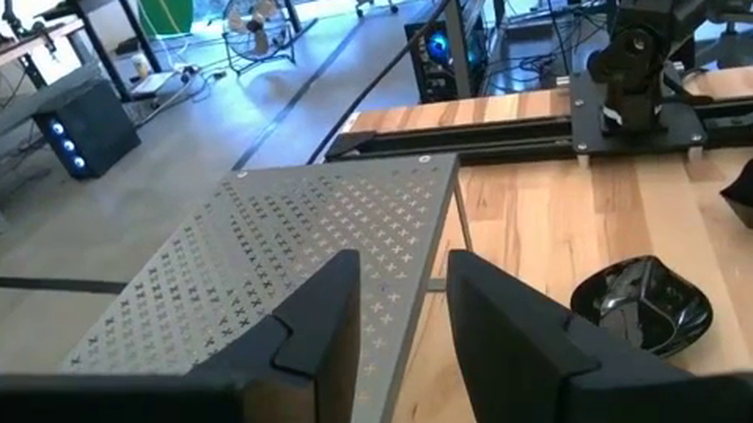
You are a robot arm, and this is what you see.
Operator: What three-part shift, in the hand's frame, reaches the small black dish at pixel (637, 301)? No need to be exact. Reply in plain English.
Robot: The TCP reaches the small black dish at pixel (637, 301) after a tool-frame translation of 194 mm to the right, 151 mm down and 226 mm forward.
